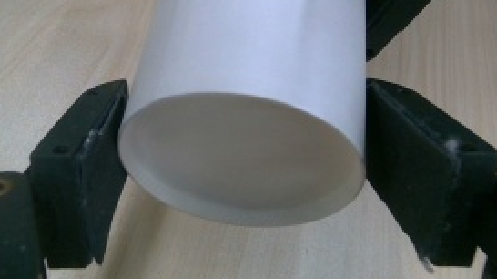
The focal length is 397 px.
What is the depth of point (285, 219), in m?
0.086
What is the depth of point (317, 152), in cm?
7.2
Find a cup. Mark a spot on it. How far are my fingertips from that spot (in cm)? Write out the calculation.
Where the fingertips would meet: pixel (241, 108), depth ≈ 11.4 cm
Cup: pixel (259, 27), depth ≈ 7.2 cm
Ahead = object depth - fingertip depth = 7.2 - 11.4 = -4.2 cm
Right of the fingertips ≈ 0.0 cm
Down from the fingertips ≈ -1.7 cm
Total distance = √(ahead² + right² + down²) = √((-4.2)² + 0.0² + (-1.7)²) = 4.5 cm
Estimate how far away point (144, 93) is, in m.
0.073
